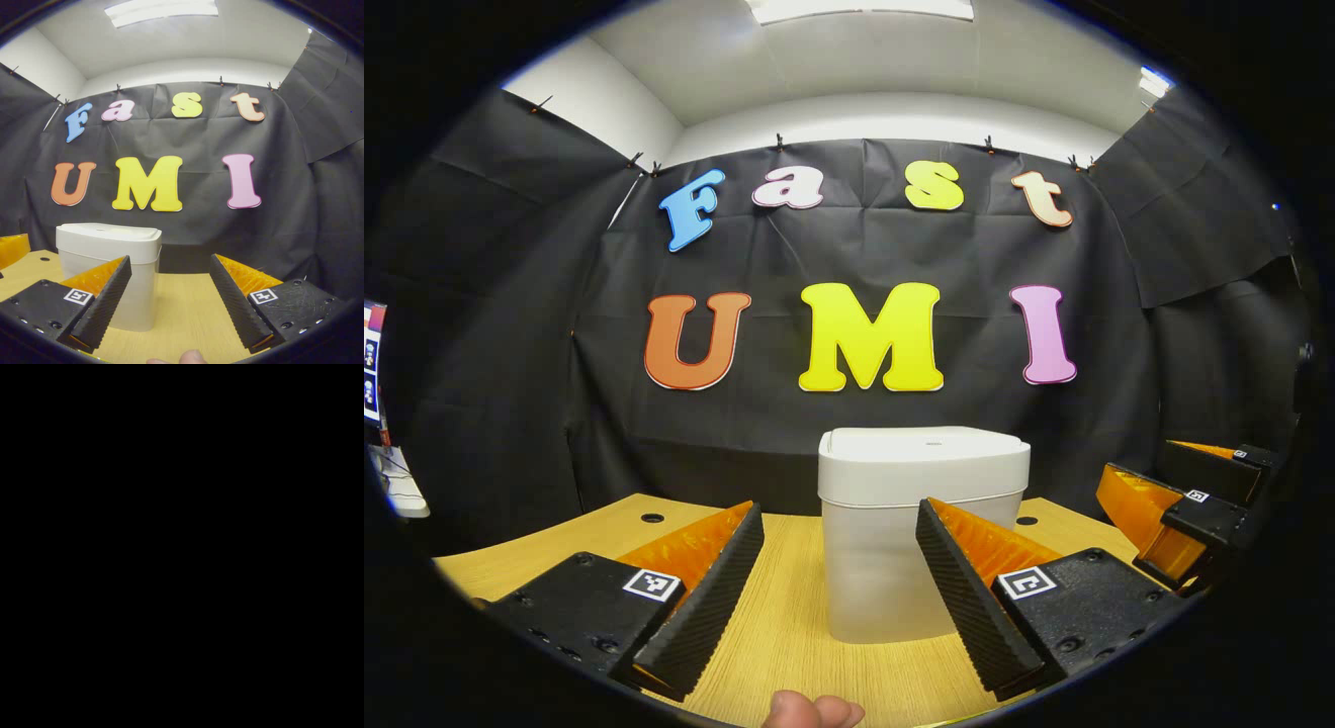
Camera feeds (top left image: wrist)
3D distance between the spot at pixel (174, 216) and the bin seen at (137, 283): 50.6 cm.
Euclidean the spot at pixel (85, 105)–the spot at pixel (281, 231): 164.1 cm.
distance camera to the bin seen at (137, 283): 21.5 cm.
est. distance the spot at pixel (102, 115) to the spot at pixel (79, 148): 31.5 cm.
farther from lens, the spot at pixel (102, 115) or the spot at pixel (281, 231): The spot at pixel (102, 115).
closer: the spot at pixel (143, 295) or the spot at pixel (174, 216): The spot at pixel (143, 295).
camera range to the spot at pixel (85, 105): 100.1 cm.
